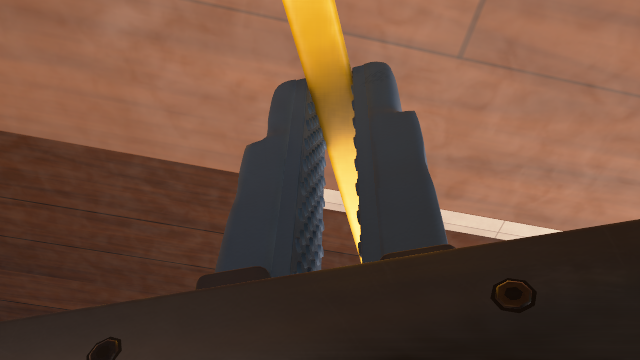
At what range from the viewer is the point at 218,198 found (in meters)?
1.490

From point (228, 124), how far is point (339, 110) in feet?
1.037

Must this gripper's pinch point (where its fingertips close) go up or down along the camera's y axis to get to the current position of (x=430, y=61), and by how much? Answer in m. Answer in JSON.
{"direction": "up", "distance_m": 0.070}

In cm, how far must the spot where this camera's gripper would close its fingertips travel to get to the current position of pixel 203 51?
28.4

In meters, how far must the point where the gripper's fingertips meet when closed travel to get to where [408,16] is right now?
0.263

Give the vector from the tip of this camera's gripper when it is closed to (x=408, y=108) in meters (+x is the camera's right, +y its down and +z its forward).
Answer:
(0.068, -0.037, 0.284)

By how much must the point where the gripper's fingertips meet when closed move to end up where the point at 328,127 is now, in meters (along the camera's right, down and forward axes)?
(-0.003, 0.008, -0.004)

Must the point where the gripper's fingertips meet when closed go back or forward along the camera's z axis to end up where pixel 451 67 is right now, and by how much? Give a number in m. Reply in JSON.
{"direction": "forward", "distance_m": 0.261}

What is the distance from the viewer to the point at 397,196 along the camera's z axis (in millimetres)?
95

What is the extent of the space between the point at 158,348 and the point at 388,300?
29 mm

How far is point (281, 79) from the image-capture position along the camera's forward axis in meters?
0.421

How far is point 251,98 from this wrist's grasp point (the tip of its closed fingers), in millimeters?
291

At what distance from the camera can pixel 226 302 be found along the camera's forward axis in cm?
6.8

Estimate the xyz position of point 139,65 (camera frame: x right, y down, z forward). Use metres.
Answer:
(-0.142, -0.090, 0.415)

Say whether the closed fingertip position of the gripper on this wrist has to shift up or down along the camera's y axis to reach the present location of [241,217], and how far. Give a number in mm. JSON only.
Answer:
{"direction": "down", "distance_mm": 30}

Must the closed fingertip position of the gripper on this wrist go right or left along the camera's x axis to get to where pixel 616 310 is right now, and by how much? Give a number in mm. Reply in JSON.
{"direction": "right", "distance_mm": 25}

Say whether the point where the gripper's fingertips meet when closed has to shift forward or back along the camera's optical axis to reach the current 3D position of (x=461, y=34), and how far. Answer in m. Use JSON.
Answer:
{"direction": "forward", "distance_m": 0.244}

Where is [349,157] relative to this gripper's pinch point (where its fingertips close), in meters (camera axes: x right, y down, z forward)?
(0.003, 0.016, 0.002)

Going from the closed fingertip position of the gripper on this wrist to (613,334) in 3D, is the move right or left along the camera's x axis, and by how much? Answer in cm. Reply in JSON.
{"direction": "right", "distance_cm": 2.4}
